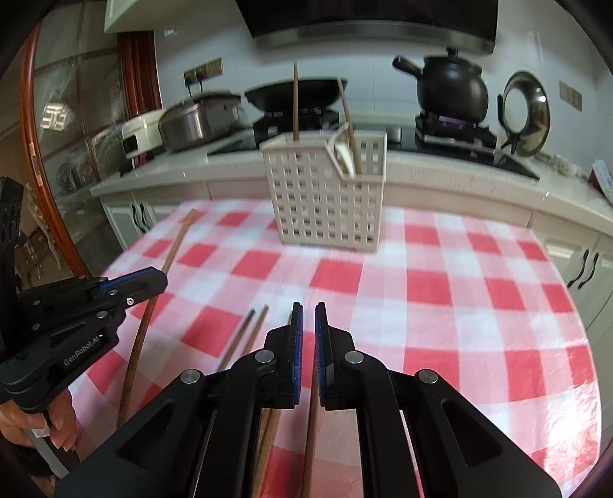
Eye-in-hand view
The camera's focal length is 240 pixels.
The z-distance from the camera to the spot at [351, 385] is 7 cm.
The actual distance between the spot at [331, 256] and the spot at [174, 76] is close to 135 cm.
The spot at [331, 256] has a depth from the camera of 32 cm.
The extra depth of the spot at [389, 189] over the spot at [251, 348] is 18 cm.
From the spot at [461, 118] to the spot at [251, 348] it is 65 cm.
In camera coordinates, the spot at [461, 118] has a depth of 43 cm.
